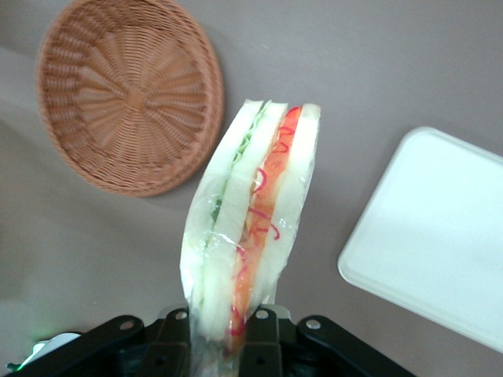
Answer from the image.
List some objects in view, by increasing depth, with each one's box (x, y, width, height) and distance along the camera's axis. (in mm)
white plastic tray: [339, 128, 164, 225], 473 mm
brown wicker basket: [37, 0, 186, 196], 478 mm

